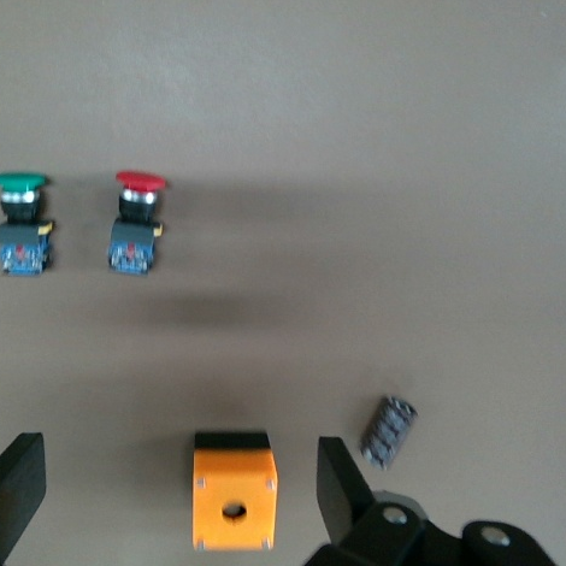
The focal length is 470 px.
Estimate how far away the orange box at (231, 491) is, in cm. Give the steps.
True size ≈ 7.2 cm
Edges: (193, 491), (277, 491)
Apparent size = 277 - 193 = 84 px
Distance from the camera = focal length × true size / apparent size = 470 × 7.2 / 84 = 40.3 cm
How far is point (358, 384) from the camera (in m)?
0.441
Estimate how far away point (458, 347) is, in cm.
43.4
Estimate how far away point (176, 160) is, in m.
0.376
